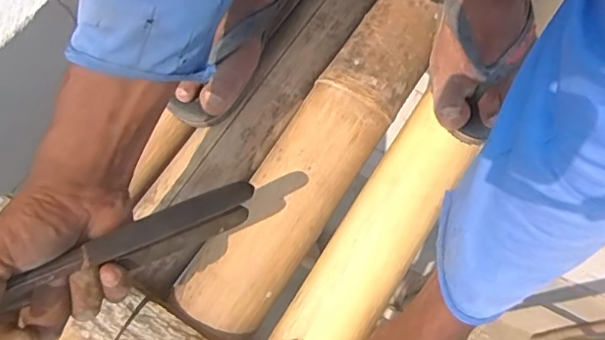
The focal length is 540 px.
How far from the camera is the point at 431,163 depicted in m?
0.491

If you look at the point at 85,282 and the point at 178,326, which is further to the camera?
the point at 178,326

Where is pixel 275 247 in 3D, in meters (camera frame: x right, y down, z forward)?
(-0.023, 0.069, 0.482)

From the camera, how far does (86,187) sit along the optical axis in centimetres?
34.3

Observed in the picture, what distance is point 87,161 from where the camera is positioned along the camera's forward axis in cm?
33.9

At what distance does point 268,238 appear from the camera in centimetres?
47.9

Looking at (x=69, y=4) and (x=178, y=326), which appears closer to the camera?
(x=178, y=326)

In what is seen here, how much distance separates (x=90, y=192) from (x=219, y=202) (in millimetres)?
86

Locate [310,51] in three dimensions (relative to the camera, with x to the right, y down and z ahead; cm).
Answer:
(0.8, -11.8, 53.7)

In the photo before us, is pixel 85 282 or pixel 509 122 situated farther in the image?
pixel 85 282

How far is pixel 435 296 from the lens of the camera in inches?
15.50

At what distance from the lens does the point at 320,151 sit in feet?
1.623

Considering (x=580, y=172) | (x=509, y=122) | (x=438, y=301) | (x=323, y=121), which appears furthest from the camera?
(x=323, y=121)

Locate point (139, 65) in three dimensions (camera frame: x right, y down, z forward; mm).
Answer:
(-99, -64, 328)

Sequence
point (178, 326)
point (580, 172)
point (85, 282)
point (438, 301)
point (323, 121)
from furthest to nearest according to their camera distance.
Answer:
point (323, 121) → point (178, 326) → point (438, 301) → point (85, 282) → point (580, 172)

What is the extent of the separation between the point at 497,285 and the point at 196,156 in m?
0.293

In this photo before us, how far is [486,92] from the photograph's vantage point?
479mm

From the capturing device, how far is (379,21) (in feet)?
1.724

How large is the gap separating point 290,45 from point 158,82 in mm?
218

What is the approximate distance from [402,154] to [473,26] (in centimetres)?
12.7

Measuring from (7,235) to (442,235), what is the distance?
286 millimetres

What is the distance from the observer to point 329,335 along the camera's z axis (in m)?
0.455
